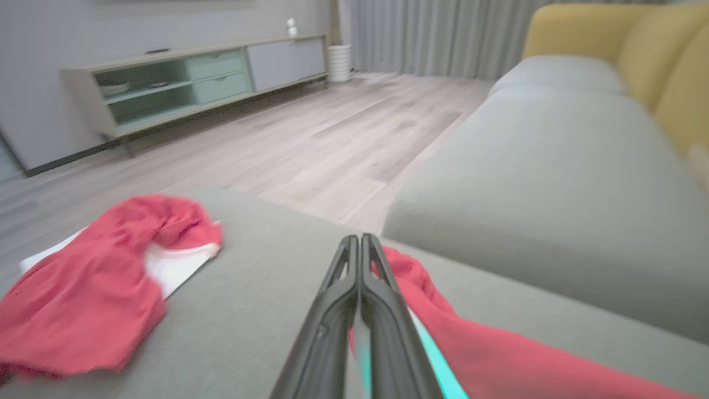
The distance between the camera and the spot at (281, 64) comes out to 2.5 m.
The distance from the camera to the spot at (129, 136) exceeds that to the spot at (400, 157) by 0.4 m.
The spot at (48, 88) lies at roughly 1.6 m from the camera.
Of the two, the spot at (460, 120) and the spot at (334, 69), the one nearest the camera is the spot at (460, 120).
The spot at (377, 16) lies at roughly 3.5 m from the camera.
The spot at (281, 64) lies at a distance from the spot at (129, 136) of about 1.2 m.
